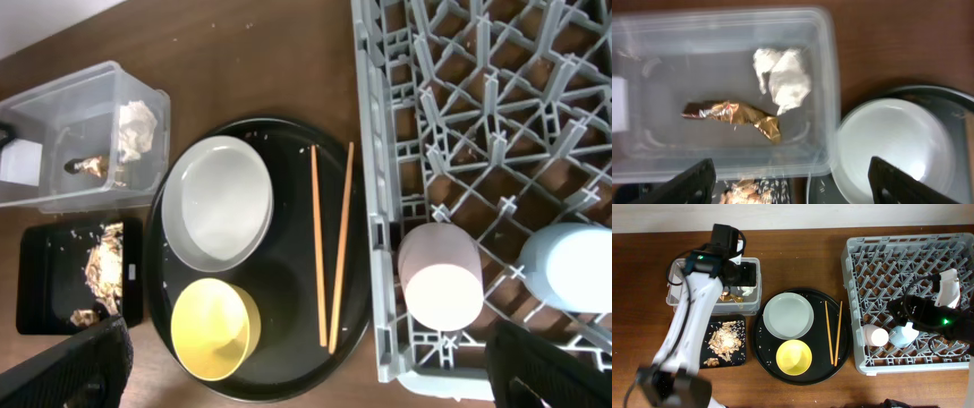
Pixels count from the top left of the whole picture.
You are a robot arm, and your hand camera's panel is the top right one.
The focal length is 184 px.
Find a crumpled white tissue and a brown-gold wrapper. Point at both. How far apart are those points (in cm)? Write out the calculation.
Crumpled white tissue: at (781, 79), depth ≈ 26.7 cm
Brown-gold wrapper: at (733, 114), depth ≈ 27.8 cm
Offset across the image ≈ 8.9 cm
Depth offset = 27.8 - 26.7 = 1.1 cm
Straight-line distance = √(offset across the image² + depth offset²) = √(8.9² + 1.1²) = 9.0 cm
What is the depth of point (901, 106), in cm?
28.8
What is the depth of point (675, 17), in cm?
21.3
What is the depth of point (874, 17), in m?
0.311
